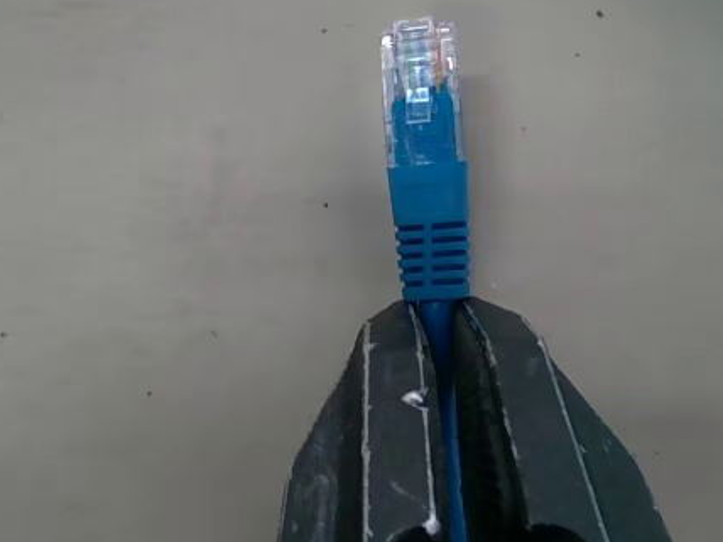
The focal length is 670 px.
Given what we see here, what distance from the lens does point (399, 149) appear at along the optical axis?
0.10 metres

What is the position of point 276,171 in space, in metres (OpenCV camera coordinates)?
(-0.014, -0.016, 0.108)

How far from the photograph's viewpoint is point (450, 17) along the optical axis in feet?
0.37

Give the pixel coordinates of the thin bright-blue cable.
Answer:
(423,156)

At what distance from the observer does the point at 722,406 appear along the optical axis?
10.2cm

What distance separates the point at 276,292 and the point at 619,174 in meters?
0.06

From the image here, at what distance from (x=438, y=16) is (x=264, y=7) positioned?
3.0 centimetres

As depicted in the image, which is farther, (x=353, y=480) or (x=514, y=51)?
(x=514, y=51)

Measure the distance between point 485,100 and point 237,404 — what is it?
0.06 meters

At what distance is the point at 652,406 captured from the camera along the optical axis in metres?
0.10

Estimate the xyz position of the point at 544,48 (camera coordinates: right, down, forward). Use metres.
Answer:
(0.032, -0.039, 0.113)

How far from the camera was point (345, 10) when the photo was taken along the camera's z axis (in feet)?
0.37

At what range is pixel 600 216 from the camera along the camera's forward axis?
4.25 inches

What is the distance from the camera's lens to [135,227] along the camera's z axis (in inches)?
4.15

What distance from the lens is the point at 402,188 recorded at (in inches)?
3.68

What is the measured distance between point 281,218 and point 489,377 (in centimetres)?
4.6

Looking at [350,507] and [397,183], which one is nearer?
[350,507]
